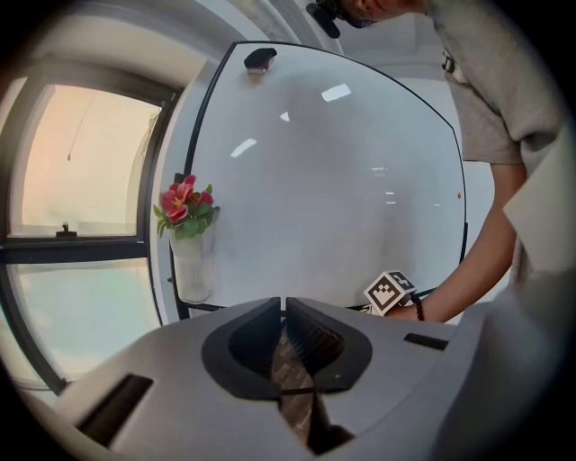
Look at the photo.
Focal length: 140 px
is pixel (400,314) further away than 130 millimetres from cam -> yes
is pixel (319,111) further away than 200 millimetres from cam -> yes
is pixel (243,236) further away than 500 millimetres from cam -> no
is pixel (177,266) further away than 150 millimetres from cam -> yes
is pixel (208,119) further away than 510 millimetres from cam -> no
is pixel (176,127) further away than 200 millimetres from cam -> yes
